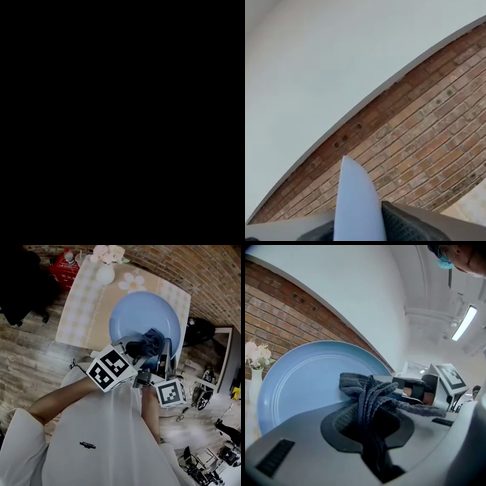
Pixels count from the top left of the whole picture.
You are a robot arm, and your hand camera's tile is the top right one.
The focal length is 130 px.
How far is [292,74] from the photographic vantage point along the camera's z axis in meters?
0.81

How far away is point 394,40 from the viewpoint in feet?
2.02

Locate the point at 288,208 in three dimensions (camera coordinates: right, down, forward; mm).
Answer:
(-724, 778, 924)

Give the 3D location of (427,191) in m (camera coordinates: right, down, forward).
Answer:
(0.353, 0.403, 0.618)

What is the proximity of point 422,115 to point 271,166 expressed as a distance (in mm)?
1123

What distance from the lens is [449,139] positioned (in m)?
0.61

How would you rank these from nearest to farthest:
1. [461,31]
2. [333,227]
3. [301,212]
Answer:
[333,227]
[461,31]
[301,212]

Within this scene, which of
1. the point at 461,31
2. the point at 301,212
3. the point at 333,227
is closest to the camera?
the point at 333,227

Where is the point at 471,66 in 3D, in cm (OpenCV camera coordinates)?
(62.4, -34.3, 60.6)

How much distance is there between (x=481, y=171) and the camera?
53.0 centimetres

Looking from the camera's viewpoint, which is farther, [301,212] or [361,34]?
[301,212]

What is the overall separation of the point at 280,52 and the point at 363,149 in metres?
0.96

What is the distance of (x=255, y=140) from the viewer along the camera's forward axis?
89.9 cm

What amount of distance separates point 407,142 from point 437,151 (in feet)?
0.57

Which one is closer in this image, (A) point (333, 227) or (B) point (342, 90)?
(A) point (333, 227)

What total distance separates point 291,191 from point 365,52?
117.5cm

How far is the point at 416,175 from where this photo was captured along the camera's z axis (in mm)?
648

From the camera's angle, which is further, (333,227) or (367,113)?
(367,113)

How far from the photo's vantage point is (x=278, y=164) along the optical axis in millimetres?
820

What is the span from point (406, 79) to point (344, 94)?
36.3cm

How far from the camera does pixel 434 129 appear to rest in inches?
25.43

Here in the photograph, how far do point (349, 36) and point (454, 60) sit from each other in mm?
630

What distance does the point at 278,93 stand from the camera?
2.731ft
